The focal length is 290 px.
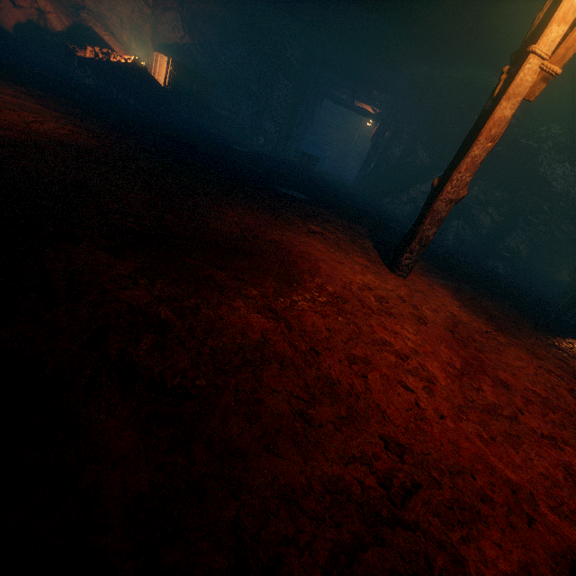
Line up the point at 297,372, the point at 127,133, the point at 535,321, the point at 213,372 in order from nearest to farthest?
the point at 213,372, the point at 297,372, the point at 535,321, the point at 127,133

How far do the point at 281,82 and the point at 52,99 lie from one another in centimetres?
1067

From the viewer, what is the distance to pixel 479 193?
1058 centimetres

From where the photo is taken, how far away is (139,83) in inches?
393

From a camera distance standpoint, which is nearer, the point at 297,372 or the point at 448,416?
the point at 297,372

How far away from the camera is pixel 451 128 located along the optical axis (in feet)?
37.0

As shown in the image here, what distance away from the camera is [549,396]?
2697 mm

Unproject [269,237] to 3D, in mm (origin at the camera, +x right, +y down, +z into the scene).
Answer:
(-214, -590, 3344)

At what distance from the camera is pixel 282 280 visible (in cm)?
254

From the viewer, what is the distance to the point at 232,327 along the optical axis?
1773 mm

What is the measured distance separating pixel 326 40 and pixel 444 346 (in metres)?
14.9

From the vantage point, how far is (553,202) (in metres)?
9.20

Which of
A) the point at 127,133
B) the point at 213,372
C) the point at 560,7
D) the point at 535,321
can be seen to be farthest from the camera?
the point at 127,133

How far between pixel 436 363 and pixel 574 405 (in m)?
1.63

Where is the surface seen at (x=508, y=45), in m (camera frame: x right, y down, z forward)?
(4.83, -5.33, 6.32)

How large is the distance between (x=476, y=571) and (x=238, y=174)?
21.5ft

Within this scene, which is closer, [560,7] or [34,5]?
[560,7]

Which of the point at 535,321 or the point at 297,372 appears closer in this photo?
the point at 297,372

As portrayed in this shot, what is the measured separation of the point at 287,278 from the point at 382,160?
14196mm

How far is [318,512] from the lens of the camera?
1.06 metres

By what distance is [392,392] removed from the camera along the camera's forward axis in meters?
1.87

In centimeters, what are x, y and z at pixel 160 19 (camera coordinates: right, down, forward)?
(-546, -1151, 1234)

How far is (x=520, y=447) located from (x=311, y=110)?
18608mm
